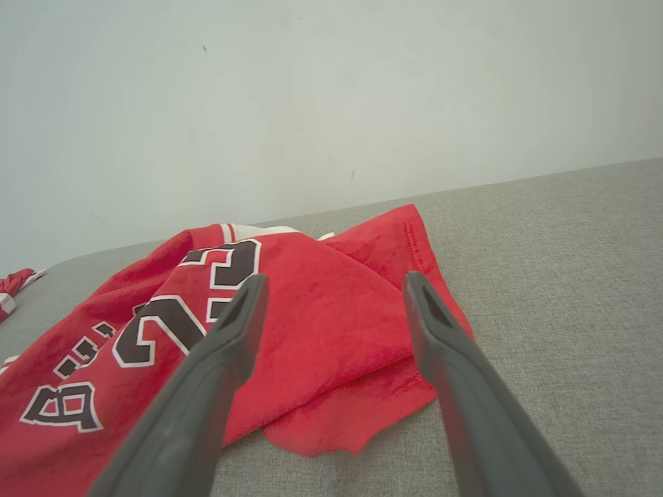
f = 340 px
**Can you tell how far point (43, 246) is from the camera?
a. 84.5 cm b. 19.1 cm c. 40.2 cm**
a. 84.5 cm

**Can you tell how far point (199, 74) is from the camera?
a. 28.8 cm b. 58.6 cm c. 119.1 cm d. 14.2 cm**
b. 58.6 cm

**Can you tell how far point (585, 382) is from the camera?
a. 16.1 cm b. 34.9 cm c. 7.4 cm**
a. 16.1 cm

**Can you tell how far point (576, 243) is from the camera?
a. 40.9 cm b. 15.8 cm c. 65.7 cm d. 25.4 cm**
d. 25.4 cm

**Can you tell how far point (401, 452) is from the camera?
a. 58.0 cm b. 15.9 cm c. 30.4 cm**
b. 15.9 cm

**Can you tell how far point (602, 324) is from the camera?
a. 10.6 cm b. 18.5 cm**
b. 18.5 cm

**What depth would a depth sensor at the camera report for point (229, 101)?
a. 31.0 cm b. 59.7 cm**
b. 59.7 cm

